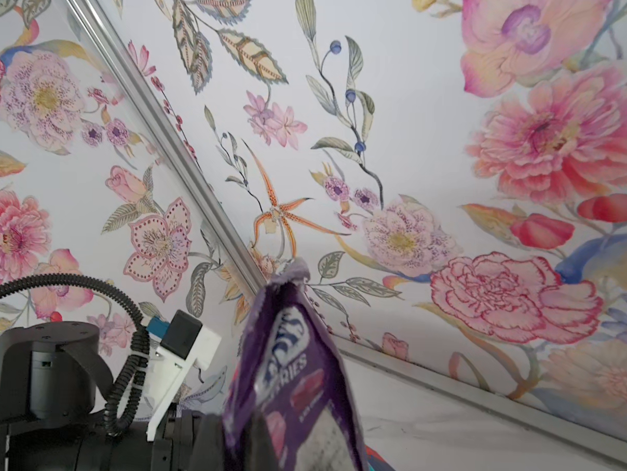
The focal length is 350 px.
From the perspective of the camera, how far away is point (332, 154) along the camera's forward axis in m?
0.446

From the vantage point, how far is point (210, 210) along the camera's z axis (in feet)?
2.151

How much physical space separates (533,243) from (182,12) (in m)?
0.458

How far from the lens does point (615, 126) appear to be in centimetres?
30.5

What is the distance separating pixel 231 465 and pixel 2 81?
0.588 meters

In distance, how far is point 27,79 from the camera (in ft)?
1.397

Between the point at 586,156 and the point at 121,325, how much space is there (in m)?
0.621

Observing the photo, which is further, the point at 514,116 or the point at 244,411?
the point at 514,116

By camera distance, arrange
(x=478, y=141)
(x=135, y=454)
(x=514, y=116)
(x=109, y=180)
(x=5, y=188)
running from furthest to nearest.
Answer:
(x=109, y=180) → (x=5, y=188) → (x=478, y=141) → (x=514, y=116) → (x=135, y=454)

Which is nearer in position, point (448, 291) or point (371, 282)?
point (448, 291)

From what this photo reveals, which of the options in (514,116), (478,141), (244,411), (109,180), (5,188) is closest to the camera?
(244,411)

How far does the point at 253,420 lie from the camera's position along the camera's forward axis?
0.083 m

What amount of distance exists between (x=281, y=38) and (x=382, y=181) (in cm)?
18.8

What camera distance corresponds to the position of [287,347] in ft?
0.333

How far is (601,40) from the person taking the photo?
10.89 inches

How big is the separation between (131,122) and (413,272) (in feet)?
1.630

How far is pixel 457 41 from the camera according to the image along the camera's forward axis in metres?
0.311

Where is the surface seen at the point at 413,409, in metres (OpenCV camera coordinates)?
(0.136, 0.237, 0.556)

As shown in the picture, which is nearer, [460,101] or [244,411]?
[244,411]

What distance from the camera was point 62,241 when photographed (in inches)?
18.63

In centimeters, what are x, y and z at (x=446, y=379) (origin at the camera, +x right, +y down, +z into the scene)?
(18.9, 20.3, 59.1)

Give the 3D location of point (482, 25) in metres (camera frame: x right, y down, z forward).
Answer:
(0.120, -0.146, 0.297)

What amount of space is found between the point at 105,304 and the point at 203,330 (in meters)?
0.366
